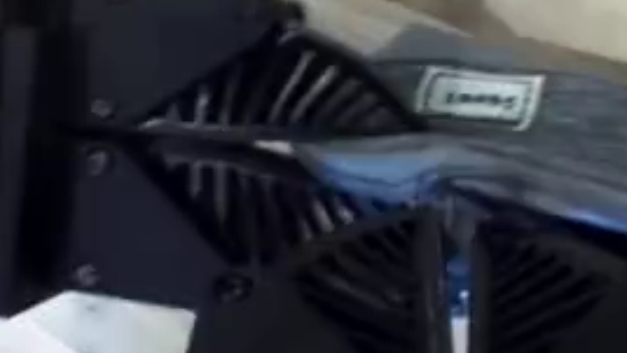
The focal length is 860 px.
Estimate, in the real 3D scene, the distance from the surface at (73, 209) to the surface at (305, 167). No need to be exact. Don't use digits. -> six centimetres
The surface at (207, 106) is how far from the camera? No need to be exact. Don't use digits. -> twenty-three centimetres
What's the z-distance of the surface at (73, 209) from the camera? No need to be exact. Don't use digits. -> twenty-four centimetres
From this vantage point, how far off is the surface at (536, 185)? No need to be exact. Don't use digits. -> twenty-one centimetres
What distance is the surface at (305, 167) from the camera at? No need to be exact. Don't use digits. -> twenty-three centimetres
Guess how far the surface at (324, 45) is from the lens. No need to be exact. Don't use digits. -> twenty-three centimetres
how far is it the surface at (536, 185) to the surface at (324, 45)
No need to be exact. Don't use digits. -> seven centimetres
